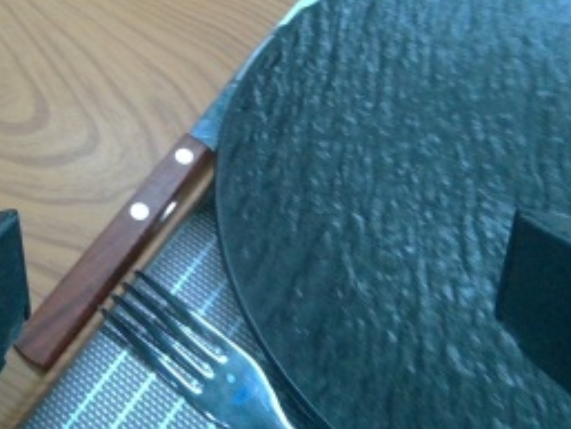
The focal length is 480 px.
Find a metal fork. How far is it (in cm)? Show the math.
Pixel: (194, 358)
Opposite edges: (198, 407), (245, 351)
Size in the image = √((245 − 198)² + (407 − 351)²) = 73 px
True size ≈ 2.4 cm
Distance = focal length × true size ÷ size in the image = 480 × 2.4 ÷ 73 = 15.8 cm
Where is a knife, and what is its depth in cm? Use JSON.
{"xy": [181, 174], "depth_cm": 18.2}
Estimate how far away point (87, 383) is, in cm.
16.5
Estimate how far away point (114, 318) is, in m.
0.172
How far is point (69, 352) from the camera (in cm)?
16.2
